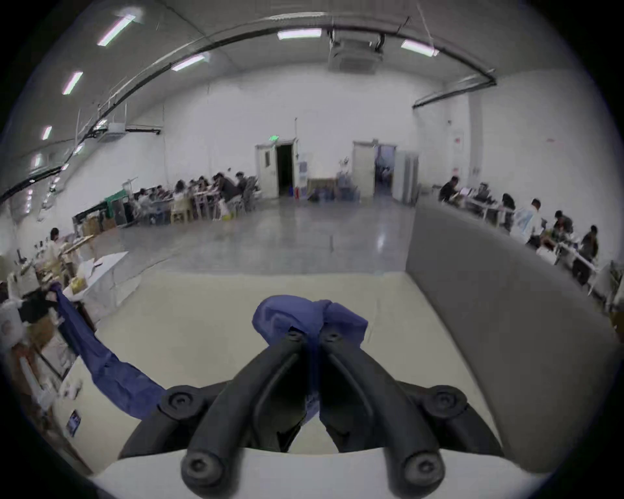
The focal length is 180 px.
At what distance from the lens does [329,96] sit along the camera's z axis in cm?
514.0

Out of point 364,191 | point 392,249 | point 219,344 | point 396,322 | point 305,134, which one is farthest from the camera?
point 364,191

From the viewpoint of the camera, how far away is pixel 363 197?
6784 millimetres

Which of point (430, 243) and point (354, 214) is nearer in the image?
point (430, 243)

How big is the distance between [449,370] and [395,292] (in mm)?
535

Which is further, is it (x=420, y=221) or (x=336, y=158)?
(x=336, y=158)

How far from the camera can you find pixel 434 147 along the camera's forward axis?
5.734 meters

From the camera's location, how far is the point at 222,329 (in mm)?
751

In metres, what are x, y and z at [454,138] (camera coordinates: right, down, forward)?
(5.782, -4.507, 5.084)

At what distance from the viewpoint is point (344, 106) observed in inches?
208.85

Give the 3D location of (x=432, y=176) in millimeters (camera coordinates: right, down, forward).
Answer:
(5002, -3032, 6248)

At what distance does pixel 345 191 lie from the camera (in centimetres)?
597.7

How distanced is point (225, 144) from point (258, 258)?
19.370 ft

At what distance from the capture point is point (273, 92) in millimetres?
5023

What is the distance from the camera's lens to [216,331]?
0.735 meters

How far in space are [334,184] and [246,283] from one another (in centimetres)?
575.2

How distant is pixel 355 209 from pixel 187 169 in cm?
685.5

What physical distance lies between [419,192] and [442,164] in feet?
6.451

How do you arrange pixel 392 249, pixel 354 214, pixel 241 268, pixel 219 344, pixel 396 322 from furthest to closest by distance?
pixel 354 214 → pixel 392 249 → pixel 241 268 → pixel 396 322 → pixel 219 344

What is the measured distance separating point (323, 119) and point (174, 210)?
5.719 m

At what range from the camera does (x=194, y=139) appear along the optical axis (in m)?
5.585

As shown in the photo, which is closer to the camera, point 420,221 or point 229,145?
point 420,221

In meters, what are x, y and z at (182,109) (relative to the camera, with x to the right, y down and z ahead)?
(-5.349, -5.824, 4.900)
